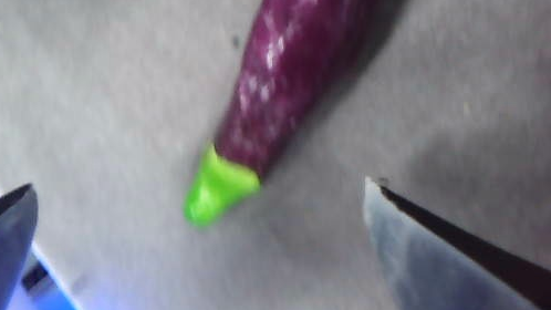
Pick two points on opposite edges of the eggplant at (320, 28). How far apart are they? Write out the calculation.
Actual size ≈ 3.1 cm
Edges: (261, 2), (354, 44)
Size in the image = √((354 - 261)² + (44 - 2)²) = 102 px
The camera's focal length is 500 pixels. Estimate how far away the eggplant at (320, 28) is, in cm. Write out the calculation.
Depth = focal length · actual size / size in the image = 500 · 3.1 / 102 = 15.2 cm
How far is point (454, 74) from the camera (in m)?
0.163
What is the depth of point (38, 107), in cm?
20.0
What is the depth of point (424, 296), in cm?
10.0
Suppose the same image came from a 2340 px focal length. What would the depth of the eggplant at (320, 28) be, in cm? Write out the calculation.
Depth = focal length · actual size / size in the image = 2340 · 3.1 / 102 = 71.1 cm
